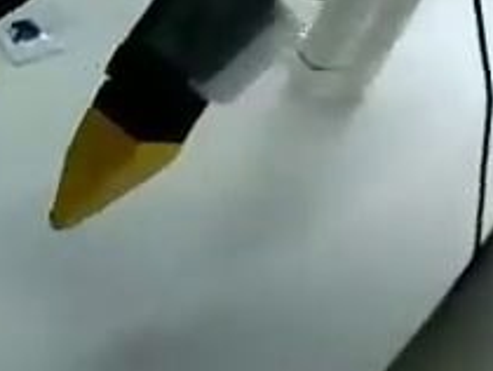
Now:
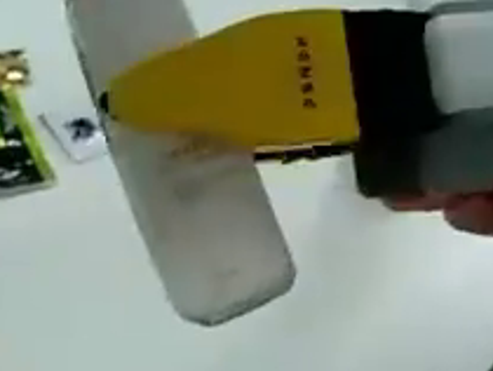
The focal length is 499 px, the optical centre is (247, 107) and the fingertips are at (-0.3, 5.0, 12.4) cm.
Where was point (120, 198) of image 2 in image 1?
[63, 101]
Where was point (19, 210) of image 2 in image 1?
out of view
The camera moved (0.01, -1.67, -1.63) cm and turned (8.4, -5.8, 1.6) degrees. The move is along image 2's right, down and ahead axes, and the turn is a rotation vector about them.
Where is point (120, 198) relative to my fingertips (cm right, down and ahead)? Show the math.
Match in image 1: (63, 101)
Lens distortion: too large to triangulate
Depth ≈ 31.6 cm
Right of the camera ≈ -8.3 cm
Down from the camera ≈ 5.9 cm
Offset = (right, down, depth) - fingertips = (-8.3, 5.9, 31.6) - (-0.3, 5.0, 12.4) = (-8.0, 0.9, 19.2) cm
Is that point where the fingertips would close? no
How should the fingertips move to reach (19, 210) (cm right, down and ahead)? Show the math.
Match in image 1: out of view, so can't triangulate
Depth ≈ 28.2 cm
Right of the camera ≈ -14.1 cm
Down from the camera ≈ 6.4 cm
Offset = (right, down, depth) - fingertips = (-14.1, 6.4, 28.2) - (-0.3, 5.0, 12.4) = (-13.8, 1.4, 15.8) cm
Is that point where the fingertips would close? no
